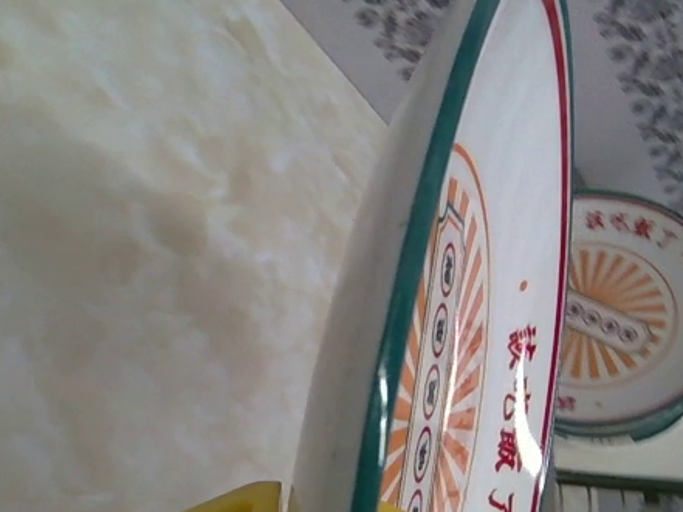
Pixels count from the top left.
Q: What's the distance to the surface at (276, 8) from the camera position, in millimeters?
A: 418 millimeters
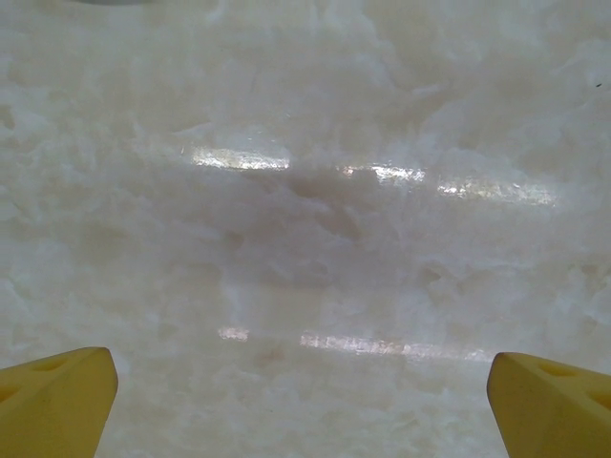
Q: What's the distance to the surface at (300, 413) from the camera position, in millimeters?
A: 257 millimeters
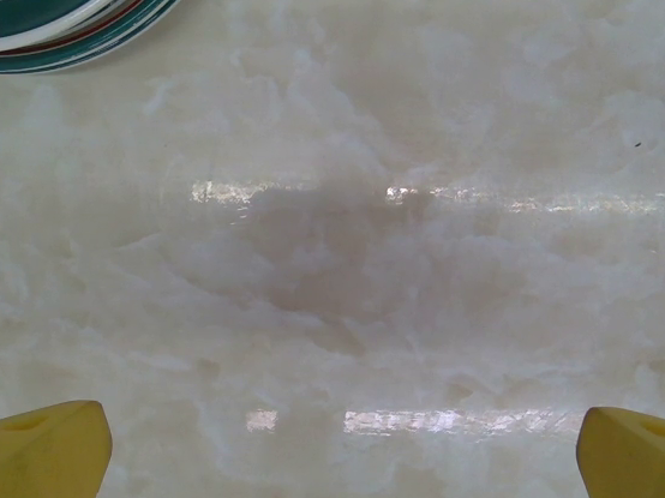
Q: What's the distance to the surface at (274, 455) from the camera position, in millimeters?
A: 235 millimeters
